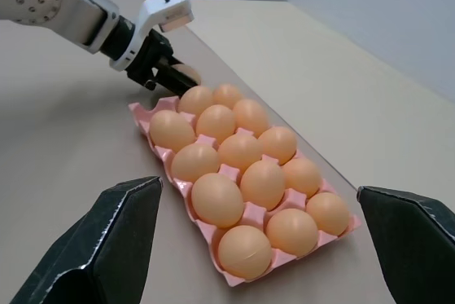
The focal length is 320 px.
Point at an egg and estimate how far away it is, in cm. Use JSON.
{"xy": [244, 247], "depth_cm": 22.9}
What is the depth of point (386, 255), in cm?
8.6
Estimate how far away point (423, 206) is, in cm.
7.2
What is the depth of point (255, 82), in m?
0.507
